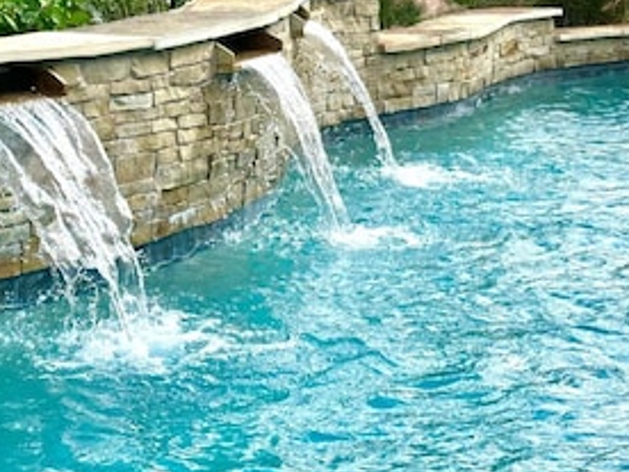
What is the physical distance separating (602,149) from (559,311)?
3515 millimetres

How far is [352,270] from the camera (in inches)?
268

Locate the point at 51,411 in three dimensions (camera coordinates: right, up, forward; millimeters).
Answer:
(-818, -544, 5118)

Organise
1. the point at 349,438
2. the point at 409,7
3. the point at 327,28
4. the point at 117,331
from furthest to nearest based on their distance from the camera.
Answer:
the point at 409,7
the point at 327,28
the point at 117,331
the point at 349,438

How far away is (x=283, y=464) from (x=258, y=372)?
0.80 m

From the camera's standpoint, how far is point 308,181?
8454mm

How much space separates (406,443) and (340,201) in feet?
10.3

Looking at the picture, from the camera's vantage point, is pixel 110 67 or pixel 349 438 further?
pixel 110 67

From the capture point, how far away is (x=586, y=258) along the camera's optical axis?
274 inches

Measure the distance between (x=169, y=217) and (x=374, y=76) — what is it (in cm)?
348

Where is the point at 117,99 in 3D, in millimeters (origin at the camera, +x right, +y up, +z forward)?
(-800, 554, 6610)

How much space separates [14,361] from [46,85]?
1.25m

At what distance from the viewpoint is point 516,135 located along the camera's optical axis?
33.2 ft

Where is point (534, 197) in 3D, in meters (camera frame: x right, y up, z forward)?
(1.10, 0.19, 8.19)

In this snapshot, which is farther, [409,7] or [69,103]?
[409,7]

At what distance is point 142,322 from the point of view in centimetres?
609

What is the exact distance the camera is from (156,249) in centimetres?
697

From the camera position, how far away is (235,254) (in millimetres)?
7174

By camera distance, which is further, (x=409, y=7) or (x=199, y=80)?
(x=409, y=7)

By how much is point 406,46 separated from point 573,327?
452cm

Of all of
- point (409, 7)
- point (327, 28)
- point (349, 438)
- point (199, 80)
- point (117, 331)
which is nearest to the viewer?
point (349, 438)

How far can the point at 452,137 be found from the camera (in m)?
10.1

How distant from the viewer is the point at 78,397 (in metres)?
5.24
